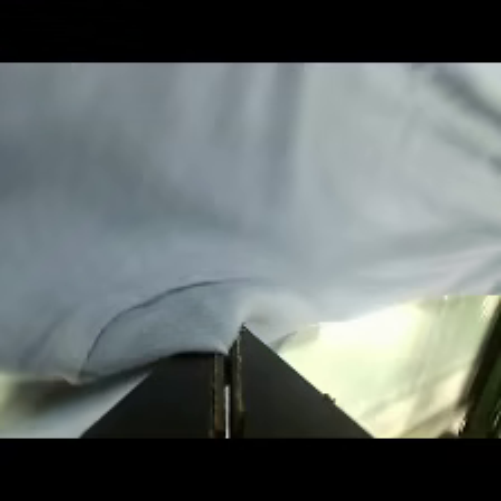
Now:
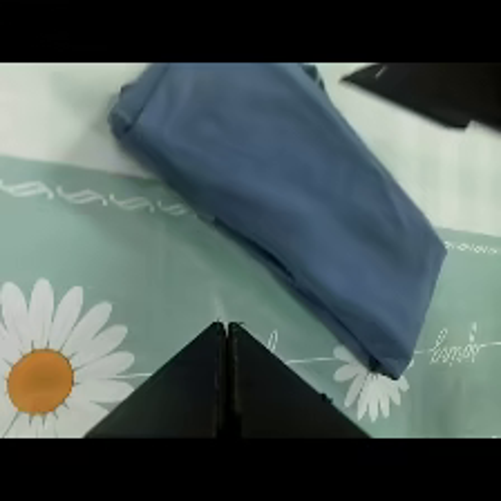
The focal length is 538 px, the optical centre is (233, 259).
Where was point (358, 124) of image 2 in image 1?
out of view
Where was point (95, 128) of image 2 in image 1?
out of view
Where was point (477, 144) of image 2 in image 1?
out of view
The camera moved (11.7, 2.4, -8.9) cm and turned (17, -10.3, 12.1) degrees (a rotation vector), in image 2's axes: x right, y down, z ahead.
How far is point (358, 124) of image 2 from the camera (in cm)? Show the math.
Match in image 1: out of view, so can't triangulate
Estimated depth ≈ 50.8 cm
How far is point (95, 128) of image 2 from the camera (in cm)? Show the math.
Match in image 1: out of view, so can't triangulate
Estimated depth ≈ 34.4 cm
